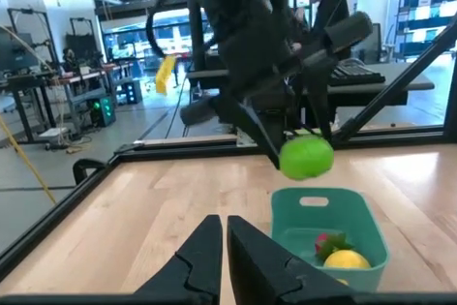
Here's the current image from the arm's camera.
> Suppose someone pokes the ball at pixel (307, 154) so it slides right in the picture; does it go toward the centre or away from the centre of the frame?
Away from the centre
> Should a rope on the ball be pulled leftwards to centre it in the frame?
Yes
